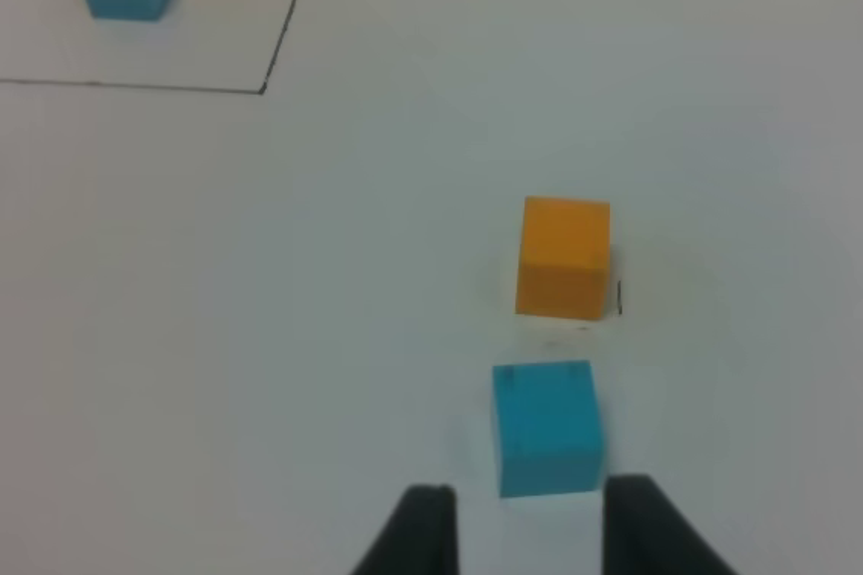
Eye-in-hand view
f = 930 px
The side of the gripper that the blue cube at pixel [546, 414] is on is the right.
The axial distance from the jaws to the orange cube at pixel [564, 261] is 27.7 cm.
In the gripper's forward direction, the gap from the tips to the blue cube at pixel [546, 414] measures 21.4 cm.
